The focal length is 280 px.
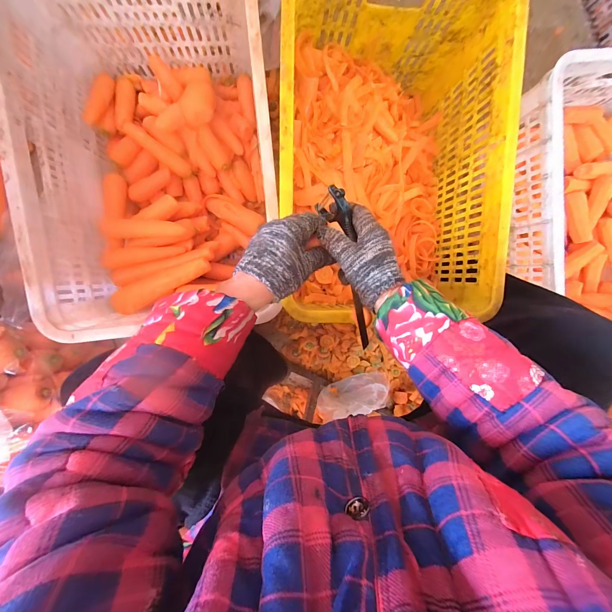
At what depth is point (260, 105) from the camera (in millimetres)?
403

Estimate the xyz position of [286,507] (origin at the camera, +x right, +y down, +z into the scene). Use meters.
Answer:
(-0.011, 0.117, 0.164)

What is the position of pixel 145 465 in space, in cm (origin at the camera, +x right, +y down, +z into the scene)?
(-12.2, 12.2, 21.5)

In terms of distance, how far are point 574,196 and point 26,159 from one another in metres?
1.04

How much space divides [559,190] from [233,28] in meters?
0.63

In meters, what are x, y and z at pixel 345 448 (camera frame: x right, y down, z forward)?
(0.031, 0.111, 0.220)

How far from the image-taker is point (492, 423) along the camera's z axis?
0.24 metres

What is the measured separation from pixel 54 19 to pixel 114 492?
71.6 centimetres

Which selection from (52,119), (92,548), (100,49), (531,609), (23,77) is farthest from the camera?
(100,49)

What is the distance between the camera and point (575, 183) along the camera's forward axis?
635mm

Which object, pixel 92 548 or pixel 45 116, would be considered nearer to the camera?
pixel 92 548

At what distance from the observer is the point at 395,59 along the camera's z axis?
57.0cm

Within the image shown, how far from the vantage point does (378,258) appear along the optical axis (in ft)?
1.01

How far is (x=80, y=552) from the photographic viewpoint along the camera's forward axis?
147 mm

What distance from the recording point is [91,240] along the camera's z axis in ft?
1.71

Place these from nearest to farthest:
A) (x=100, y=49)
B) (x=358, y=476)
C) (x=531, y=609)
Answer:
(x=531, y=609) < (x=358, y=476) < (x=100, y=49)

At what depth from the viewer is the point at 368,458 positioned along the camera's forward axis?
21.6cm

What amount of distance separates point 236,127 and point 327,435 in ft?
2.02

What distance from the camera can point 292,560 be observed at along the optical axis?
5.54 inches

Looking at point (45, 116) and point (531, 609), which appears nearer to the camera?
point (531, 609)

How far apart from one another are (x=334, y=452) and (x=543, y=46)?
110.9 cm

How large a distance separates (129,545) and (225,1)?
2.260ft

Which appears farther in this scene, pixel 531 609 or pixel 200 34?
pixel 200 34
